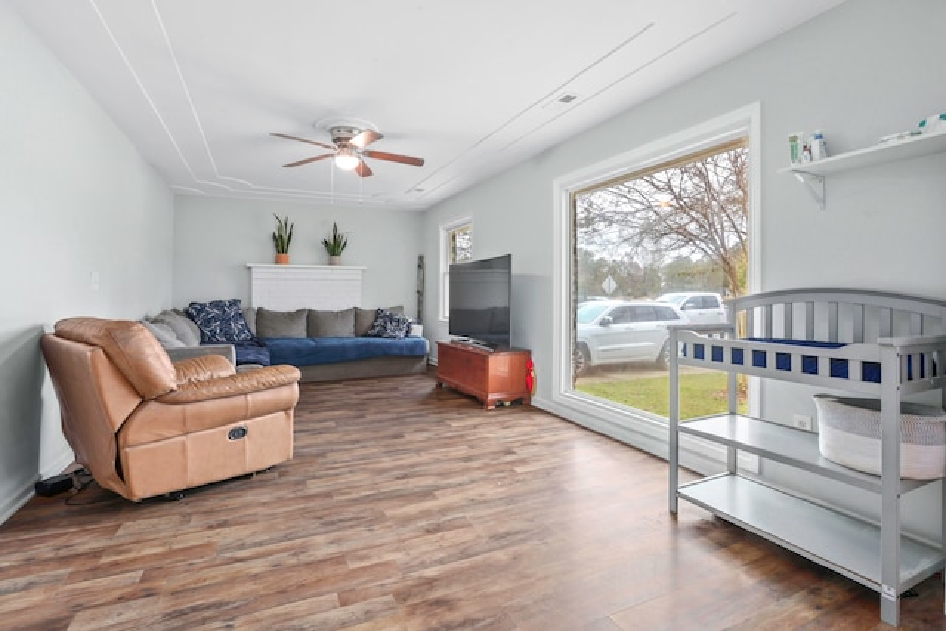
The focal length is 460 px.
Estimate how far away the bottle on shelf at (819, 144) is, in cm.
210.2
